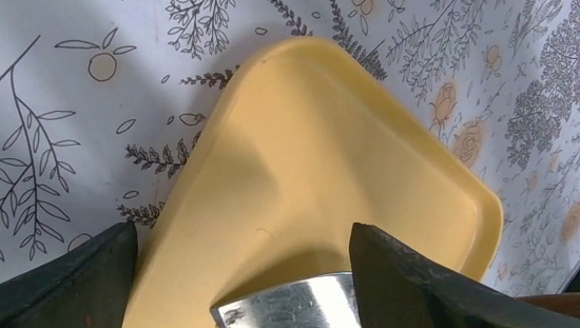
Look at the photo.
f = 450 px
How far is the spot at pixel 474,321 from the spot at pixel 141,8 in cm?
Around 11.8 cm
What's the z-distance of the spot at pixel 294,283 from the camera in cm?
Around 19.1 cm
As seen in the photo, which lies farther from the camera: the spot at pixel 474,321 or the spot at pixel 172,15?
The spot at pixel 172,15
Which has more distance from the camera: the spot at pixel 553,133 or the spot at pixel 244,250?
The spot at pixel 553,133
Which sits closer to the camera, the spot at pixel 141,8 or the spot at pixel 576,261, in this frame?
The spot at pixel 141,8
